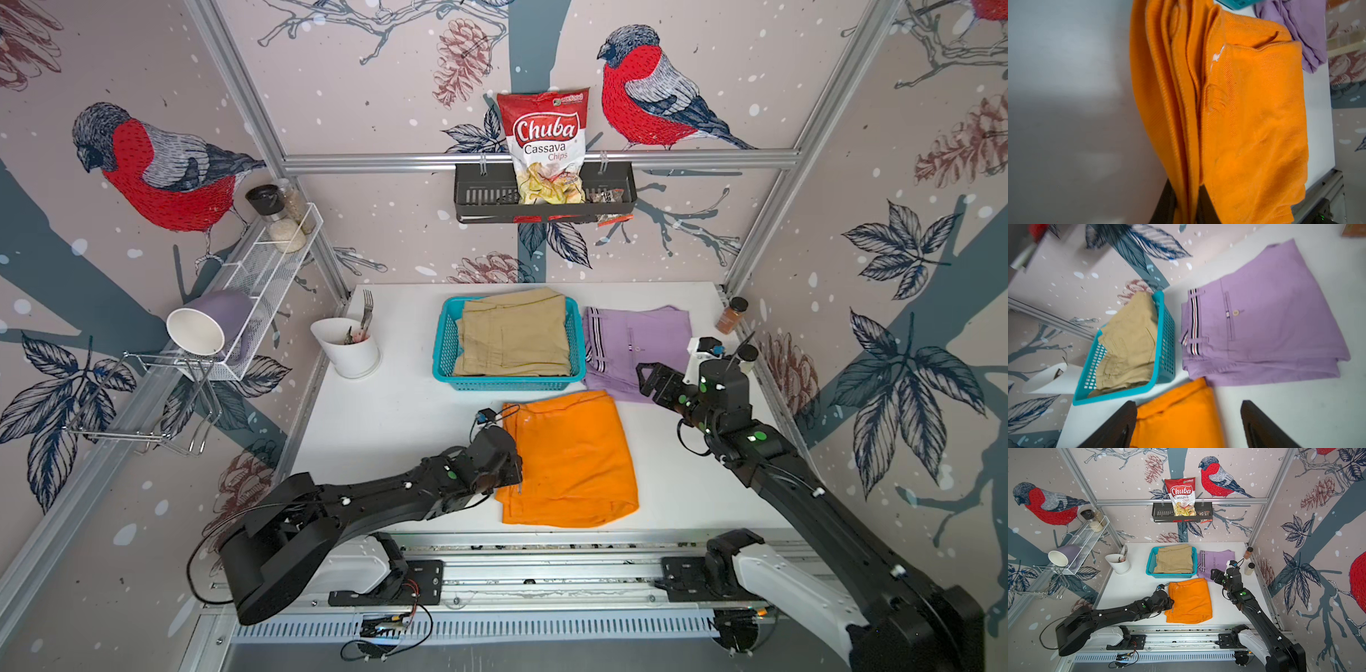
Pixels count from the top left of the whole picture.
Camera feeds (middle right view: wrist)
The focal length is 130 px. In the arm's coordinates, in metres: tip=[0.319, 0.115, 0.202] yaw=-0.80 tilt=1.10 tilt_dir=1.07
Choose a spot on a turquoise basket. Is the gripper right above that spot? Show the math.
Turquoise basket: pixel (1166, 344)
Spot straight below the gripper: (1238, 414)
Gap right in the image: about -0.131 m
Gap up in the image: about 0.142 m
Image right, in the arm's axes = (cos(yaw), sin(yaw)) = (cos(-0.80), sin(-0.80)) = (0.697, -0.717)
Image up, in the arm's axes = (-sin(yaw), cos(yaw)) = (0.717, 0.697)
Move = gap right * image right + gap up * image up = -0.131 * (0.697, -0.717) + 0.142 * (0.717, 0.697) = (0.011, 0.193) m
Target = tip + move = (0.319, 0.115) + (0.011, 0.193) = (0.330, 0.308) m
Distance to move = sqrt(0.011^2 + 0.193^2) = 0.193 m
Lined up (within 0.02 m)? 0.193 >= 0.02, so no
